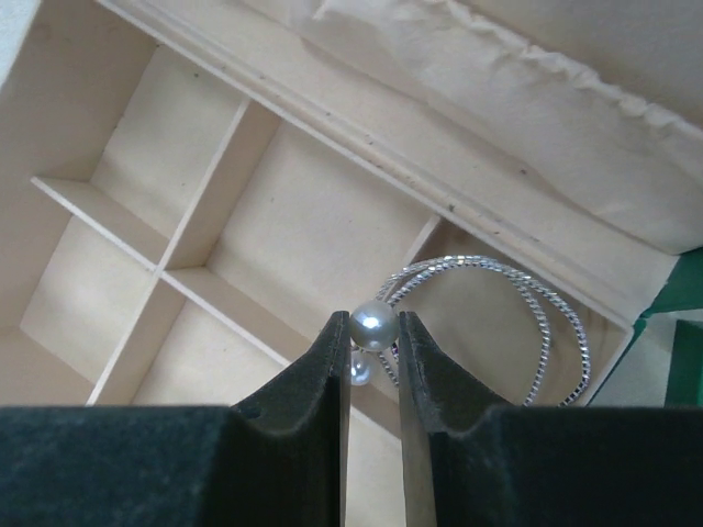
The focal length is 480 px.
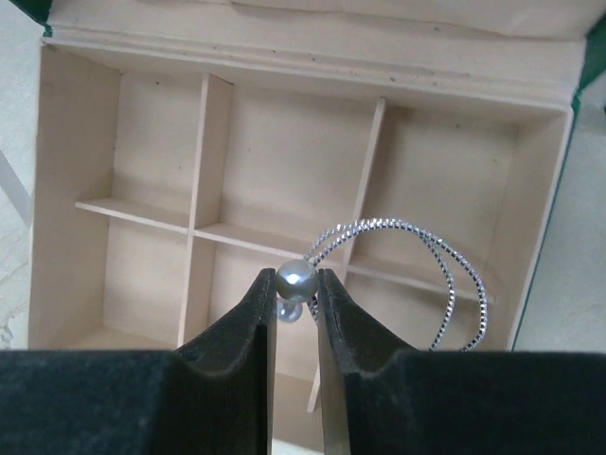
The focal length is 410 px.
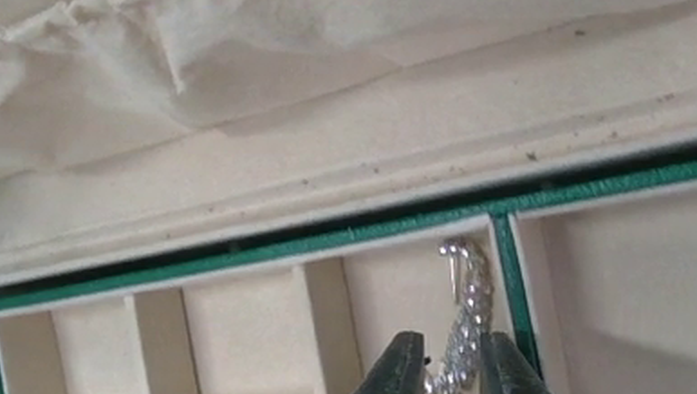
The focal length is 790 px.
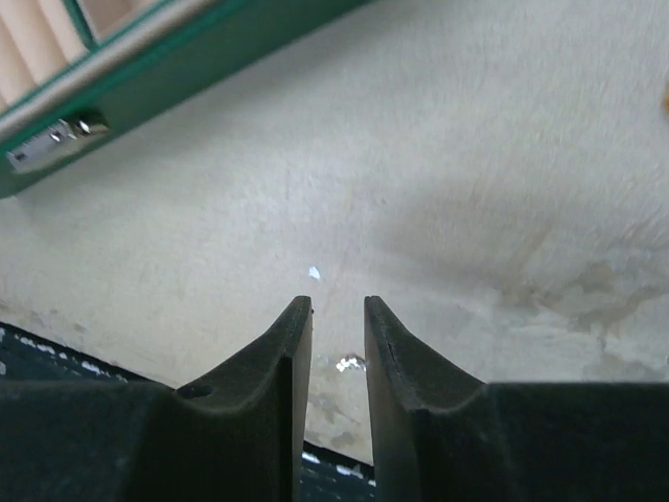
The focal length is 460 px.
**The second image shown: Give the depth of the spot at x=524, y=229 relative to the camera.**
around 16.8 centimeters

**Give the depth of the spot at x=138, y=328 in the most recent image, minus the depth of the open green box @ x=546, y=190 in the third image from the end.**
9.4 centimeters

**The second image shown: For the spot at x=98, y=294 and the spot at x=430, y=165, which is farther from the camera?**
the spot at x=98, y=294

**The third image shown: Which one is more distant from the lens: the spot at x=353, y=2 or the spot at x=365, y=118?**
the spot at x=365, y=118

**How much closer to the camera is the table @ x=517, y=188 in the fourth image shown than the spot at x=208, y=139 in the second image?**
5.8 centimeters

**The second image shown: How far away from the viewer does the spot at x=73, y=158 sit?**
around 21.2 centimeters

